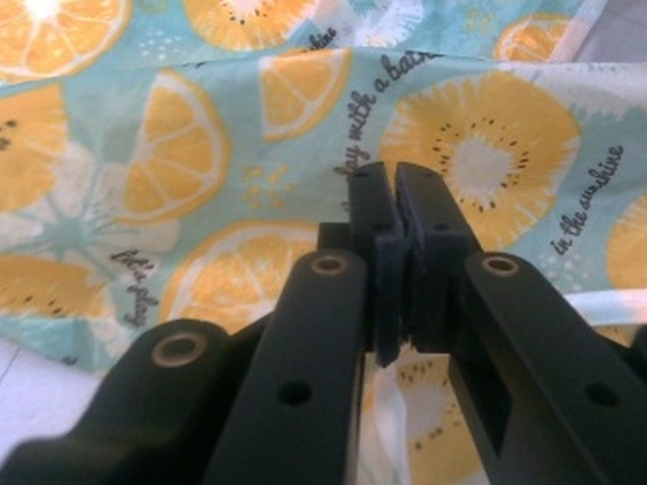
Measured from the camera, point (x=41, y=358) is 4.7 in away.
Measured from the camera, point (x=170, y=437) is 2.0 in away.
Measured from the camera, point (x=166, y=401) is 2.3 in away.
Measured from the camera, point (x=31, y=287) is 4.1 in away.
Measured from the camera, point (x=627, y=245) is 4.5 in away.
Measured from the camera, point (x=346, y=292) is 2.9 in away.
